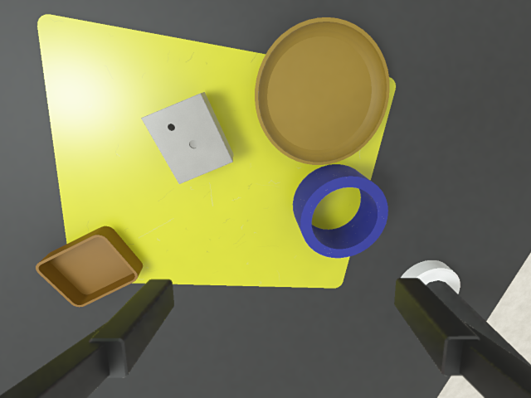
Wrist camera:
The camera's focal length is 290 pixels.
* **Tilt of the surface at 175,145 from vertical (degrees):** 90°
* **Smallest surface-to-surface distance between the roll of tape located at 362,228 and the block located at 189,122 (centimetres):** 8.5 centimeters
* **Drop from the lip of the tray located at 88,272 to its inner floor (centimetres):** 1.8 centimeters
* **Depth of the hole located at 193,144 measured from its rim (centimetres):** 0.3 centimeters
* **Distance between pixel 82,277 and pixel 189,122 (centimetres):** 24.0 centimeters
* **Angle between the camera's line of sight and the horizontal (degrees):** 67°
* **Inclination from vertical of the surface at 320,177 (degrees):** 0°
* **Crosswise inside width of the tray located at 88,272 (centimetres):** 6.5 centimeters
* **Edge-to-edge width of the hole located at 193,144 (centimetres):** 0.8 centimeters
